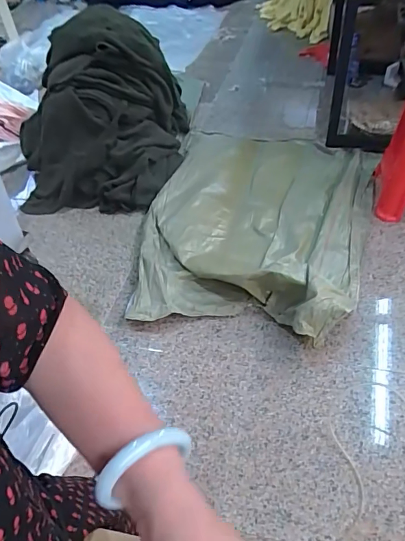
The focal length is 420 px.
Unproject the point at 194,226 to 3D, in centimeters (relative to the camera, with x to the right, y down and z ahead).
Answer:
(-3.4, -18.4, 190.2)

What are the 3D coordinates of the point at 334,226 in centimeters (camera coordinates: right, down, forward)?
(56.6, -17.8, 183.9)

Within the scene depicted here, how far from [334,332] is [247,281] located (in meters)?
0.367

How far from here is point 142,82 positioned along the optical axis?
7.107 feet

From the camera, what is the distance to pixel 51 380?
300mm

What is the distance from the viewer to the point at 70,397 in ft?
0.972

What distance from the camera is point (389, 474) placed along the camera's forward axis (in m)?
1.130

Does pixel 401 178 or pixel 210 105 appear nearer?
pixel 401 178

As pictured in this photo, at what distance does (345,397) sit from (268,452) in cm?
31.4

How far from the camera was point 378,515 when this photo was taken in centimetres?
105.7

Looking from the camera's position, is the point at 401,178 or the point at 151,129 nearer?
the point at 401,178

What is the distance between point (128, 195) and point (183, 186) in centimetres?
27.6

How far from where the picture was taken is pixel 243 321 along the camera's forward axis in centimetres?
157.3

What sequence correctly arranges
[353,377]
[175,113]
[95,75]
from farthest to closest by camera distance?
[175,113], [95,75], [353,377]

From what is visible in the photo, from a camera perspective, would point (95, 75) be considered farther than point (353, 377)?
Yes

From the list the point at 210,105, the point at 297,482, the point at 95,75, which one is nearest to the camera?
the point at 297,482

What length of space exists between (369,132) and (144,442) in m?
2.324

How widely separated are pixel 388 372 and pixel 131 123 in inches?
63.05

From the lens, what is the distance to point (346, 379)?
4.487 ft

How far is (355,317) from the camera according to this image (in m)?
1.554

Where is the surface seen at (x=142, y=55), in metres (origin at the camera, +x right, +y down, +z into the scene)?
(-0.272, -0.975, 2.130)

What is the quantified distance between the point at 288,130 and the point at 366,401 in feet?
5.604

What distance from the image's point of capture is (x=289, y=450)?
3.993 feet
